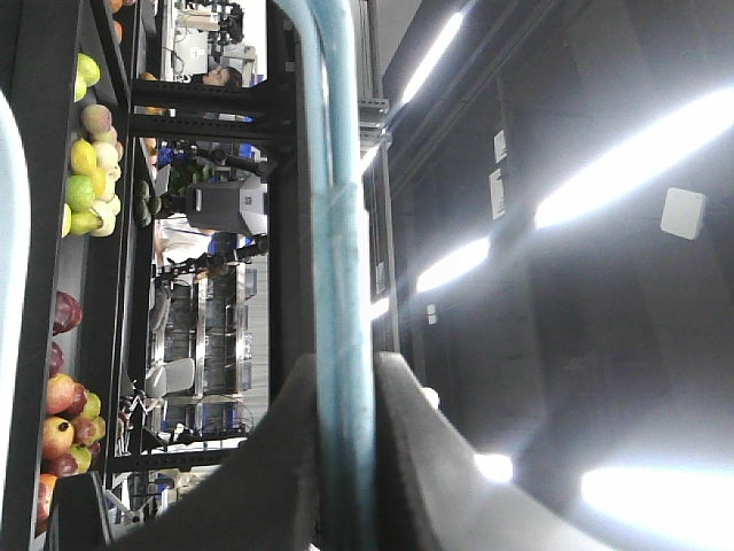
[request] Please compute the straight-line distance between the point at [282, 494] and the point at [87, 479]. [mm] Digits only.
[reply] 399
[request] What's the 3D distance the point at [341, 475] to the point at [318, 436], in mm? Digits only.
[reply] 9
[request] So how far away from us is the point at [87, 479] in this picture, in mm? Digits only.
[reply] 401
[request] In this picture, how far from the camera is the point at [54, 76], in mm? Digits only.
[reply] 1052
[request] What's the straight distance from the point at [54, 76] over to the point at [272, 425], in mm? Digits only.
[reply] 1158
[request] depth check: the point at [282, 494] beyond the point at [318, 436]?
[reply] no
